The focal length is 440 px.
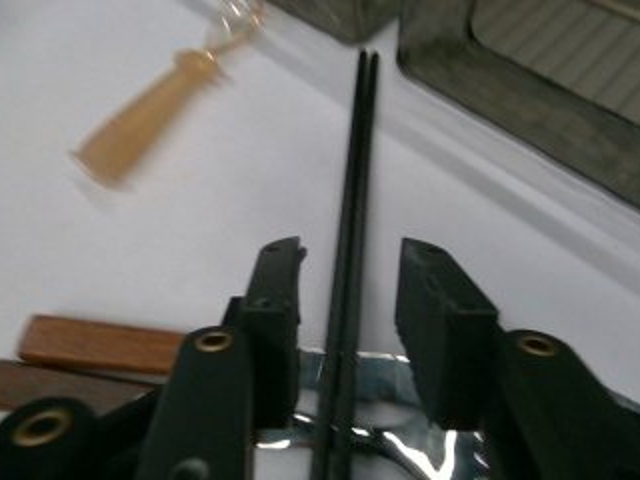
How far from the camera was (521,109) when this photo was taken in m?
0.168

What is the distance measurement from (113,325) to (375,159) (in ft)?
0.388

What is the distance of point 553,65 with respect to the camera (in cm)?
19.9

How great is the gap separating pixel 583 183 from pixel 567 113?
0.030 meters

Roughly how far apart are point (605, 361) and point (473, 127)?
0.102 meters

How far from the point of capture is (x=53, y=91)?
0.220 meters

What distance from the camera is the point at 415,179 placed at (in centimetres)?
17.5

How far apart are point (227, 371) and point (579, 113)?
150 millimetres

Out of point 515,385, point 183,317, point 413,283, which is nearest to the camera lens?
point 515,385

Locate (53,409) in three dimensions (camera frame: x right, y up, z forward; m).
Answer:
(-0.038, -0.024, 0.060)

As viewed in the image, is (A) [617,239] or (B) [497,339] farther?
(A) [617,239]

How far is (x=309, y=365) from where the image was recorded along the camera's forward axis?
136 millimetres

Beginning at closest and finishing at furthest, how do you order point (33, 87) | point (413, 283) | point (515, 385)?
point (515, 385), point (413, 283), point (33, 87)

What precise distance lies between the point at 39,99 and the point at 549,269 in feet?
0.812

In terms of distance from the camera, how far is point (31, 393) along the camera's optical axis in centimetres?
13.4

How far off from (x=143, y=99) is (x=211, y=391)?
0.560 ft

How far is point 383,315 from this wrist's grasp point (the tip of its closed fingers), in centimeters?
4.5

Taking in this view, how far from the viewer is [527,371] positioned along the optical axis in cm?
6.3

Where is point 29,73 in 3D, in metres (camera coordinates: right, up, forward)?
(-0.157, 0.090, 0.228)

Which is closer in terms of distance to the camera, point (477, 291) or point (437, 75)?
point (477, 291)

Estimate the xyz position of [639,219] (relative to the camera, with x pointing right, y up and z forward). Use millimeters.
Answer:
(115, 8, 160)

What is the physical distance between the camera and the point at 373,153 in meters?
0.184

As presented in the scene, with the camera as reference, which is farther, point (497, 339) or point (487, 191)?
point (487, 191)

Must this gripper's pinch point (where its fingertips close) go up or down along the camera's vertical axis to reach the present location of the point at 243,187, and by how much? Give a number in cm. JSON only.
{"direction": "up", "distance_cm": 2.9}

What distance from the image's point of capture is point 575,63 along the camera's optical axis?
199 mm

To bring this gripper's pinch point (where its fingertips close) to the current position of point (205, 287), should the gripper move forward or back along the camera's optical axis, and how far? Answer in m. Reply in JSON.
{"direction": "forward", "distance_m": 0.047}

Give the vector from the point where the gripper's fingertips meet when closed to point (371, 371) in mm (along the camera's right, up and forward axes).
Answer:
(10, -33, 20)
